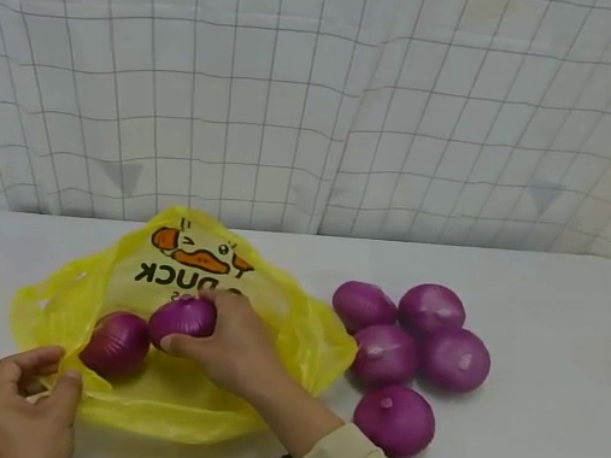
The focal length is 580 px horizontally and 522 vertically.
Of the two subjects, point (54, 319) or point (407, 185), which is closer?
point (54, 319)

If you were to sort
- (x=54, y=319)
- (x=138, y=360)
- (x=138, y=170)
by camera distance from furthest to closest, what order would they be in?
(x=138, y=170) > (x=138, y=360) > (x=54, y=319)

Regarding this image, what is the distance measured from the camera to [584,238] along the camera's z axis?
860 mm

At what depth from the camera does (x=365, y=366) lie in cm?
59.3

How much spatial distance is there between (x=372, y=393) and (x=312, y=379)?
0.300 ft

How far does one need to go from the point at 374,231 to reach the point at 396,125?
0.185 meters

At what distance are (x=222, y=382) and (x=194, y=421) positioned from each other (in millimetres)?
47

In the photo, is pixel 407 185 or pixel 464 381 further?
pixel 407 185

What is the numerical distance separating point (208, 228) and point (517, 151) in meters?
0.433

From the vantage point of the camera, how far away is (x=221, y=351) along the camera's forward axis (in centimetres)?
46.7

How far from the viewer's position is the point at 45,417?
1.263 feet

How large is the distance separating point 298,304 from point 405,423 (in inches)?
5.97

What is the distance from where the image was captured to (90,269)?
0.516 meters

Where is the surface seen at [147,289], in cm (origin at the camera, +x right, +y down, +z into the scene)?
(-18.2, 7.7, 64.9)

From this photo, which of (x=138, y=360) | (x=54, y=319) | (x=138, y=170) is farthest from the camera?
(x=138, y=170)

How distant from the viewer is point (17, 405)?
15.20 inches

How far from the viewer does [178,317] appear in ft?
1.772

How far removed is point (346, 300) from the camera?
653 millimetres

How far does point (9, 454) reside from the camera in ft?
1.201

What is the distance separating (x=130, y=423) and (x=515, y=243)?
2.126 feet

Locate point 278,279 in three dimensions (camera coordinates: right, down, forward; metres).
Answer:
(-0.027, 0.054, 0.556)

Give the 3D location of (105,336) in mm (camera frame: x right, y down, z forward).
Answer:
(-191, 114, 537)
